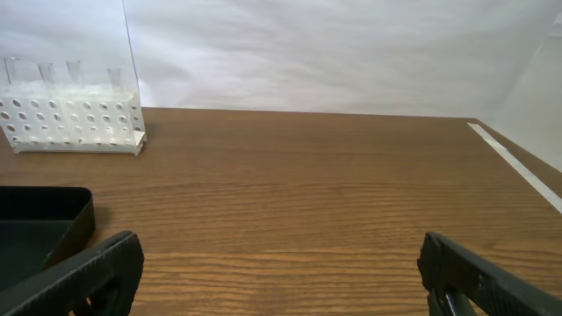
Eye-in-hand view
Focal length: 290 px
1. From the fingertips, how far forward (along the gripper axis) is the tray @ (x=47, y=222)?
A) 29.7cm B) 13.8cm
B
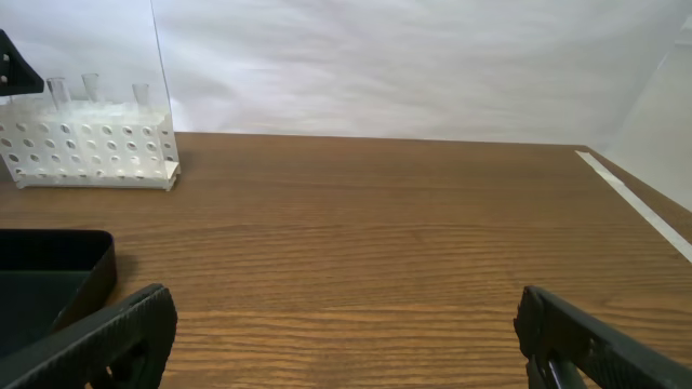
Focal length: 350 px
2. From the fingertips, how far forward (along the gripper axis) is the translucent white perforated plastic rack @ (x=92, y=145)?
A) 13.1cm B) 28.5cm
B
